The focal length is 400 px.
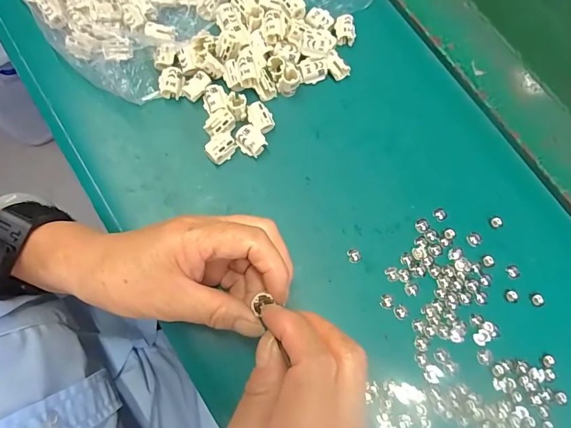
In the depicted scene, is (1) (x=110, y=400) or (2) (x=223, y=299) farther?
(1) (x=110, y=400)

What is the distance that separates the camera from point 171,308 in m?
0.228

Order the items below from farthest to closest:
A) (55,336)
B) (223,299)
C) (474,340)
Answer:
(474,340) > (55,336) > (223,299)

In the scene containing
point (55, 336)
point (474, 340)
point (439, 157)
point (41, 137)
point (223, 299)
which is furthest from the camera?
point (41, 137)

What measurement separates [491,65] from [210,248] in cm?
28.3

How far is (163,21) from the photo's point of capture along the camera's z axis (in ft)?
1.050

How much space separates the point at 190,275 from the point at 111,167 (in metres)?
0.127

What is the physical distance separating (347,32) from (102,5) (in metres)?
0.196

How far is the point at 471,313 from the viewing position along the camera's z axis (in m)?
0.300

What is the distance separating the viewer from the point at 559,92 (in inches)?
13.98

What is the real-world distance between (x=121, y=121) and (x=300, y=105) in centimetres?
14.4

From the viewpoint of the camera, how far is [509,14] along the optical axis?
0.368 metres

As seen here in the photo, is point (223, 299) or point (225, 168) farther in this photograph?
point (225, 168)

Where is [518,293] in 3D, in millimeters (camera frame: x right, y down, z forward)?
(171, 58, 308)

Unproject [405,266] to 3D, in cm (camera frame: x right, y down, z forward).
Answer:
(8.8, 3.9, 30.5)

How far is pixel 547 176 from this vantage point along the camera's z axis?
0.326m

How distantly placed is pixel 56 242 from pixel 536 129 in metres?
0.362

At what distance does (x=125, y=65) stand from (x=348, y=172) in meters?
0.196

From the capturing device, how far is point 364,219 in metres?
0.309

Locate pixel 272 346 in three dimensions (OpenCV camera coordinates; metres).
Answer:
(-0.007, 0.064, 0.195)

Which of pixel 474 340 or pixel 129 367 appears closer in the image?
pixel 474 340

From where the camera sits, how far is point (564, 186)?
1.062ft

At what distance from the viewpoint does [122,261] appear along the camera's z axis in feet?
0.737
